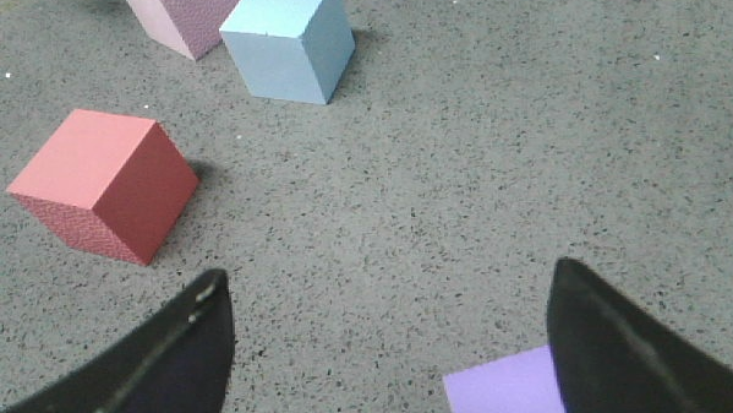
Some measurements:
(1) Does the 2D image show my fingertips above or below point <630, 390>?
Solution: above
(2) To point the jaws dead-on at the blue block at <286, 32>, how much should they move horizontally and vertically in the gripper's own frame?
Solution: 67 mm to the left / 5 mm up
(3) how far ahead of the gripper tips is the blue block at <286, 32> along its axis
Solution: ~272 mm
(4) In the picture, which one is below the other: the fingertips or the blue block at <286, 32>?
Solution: the fingertips
